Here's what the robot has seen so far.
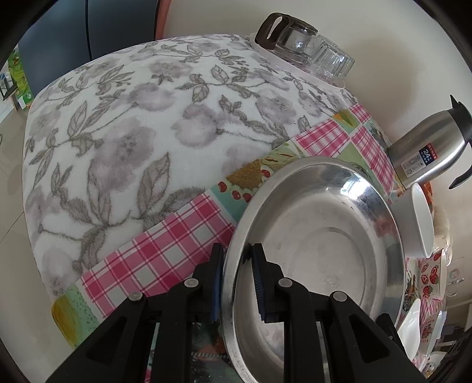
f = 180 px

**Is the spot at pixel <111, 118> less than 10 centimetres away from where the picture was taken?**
no

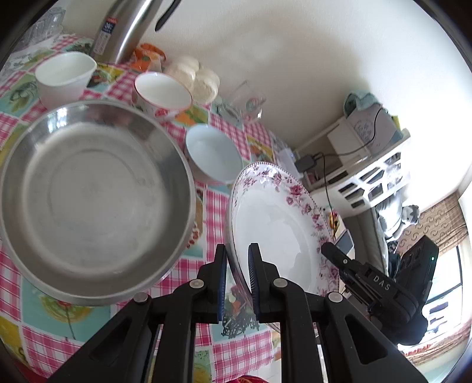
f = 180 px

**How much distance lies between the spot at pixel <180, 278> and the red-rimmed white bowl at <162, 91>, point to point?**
about 33 centimetres

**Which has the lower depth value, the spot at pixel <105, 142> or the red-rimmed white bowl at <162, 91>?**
the spot at pixel <105, 142>

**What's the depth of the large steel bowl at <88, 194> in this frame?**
about 15 centimetres

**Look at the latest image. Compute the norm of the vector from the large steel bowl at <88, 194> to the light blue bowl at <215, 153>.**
about 23 centimetres

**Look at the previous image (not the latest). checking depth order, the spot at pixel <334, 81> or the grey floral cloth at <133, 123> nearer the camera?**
the grey floral cloth at <133, 123>

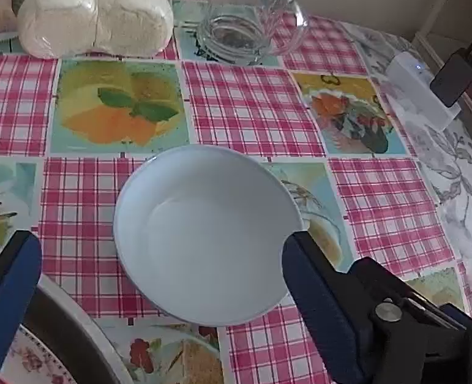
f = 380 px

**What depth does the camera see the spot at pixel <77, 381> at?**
about 15 centimetres

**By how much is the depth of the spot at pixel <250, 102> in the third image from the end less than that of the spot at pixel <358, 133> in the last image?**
18 centimetres

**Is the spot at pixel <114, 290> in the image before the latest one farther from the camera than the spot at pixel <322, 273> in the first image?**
no

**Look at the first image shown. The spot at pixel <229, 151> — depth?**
about 16 centimetres

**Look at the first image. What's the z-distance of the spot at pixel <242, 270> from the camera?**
about 12 centimetres

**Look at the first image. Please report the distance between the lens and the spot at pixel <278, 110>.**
about 21 centimetres

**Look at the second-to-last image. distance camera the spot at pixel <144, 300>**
about 6 centimetres

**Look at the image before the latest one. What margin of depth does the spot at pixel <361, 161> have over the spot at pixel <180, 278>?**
about 31 centimetres

